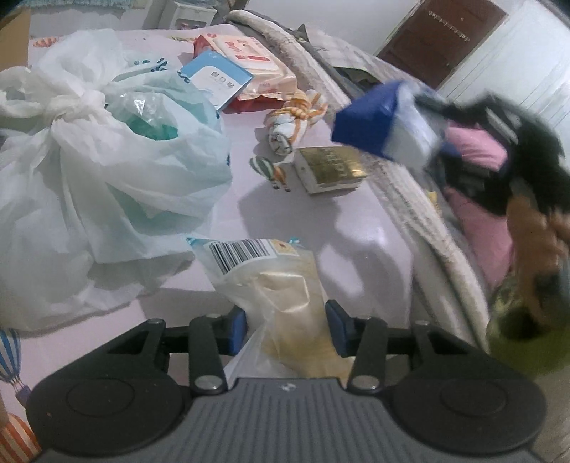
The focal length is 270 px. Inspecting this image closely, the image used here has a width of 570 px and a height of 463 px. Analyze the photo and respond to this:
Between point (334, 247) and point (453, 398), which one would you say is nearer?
point (453, 398)

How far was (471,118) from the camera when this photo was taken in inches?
6.65

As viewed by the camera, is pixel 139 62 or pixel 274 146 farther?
pixel 274 146

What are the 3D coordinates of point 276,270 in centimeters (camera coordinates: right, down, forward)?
(-0.6, 1.4, 13.6)

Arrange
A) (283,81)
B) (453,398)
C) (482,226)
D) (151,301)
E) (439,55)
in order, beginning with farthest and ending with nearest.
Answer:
(439,55) > (482,226) > (283,81) > (151,301) > (453,398)

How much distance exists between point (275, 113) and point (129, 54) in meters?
0.19

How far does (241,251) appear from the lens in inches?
5.32

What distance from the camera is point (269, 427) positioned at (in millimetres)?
46

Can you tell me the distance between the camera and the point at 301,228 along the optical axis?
259 millimetres

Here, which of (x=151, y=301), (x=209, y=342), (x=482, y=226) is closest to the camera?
(x=209, y=342)

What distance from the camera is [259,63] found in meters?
0.32

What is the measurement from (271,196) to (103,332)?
195 millimetres

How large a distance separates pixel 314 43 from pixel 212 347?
733 mm

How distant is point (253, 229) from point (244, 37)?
364 millimetres

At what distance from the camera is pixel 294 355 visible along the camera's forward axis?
0.419 feet

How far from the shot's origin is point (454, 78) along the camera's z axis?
67.99 inches

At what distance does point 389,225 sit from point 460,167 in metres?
0.13

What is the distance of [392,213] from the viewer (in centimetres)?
34.1

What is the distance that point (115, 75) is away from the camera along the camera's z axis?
10.8 centimetres

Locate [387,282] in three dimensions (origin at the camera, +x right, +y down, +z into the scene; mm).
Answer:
(111, 43, 280)

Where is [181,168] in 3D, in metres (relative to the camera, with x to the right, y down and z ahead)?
(-0.054, -0.038, 0.124)

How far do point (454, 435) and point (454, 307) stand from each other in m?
0.34

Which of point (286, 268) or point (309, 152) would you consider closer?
point (286, 268)
